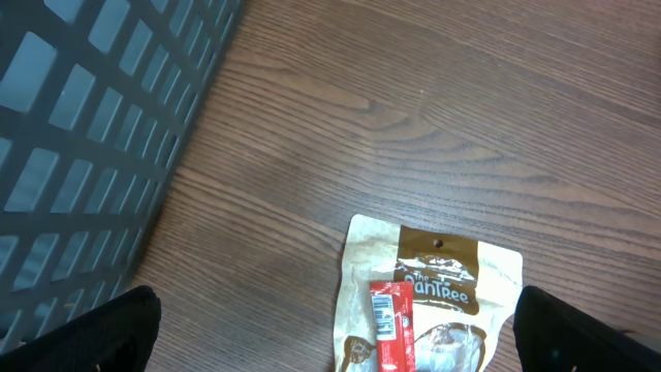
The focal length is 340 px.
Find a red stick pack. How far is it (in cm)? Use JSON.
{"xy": [390, 293], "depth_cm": 26.0}
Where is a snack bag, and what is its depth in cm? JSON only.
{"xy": [462, 272], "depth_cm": 27.7}
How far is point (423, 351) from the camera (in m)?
0.263
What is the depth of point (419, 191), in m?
0.302
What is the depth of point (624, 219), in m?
0.306
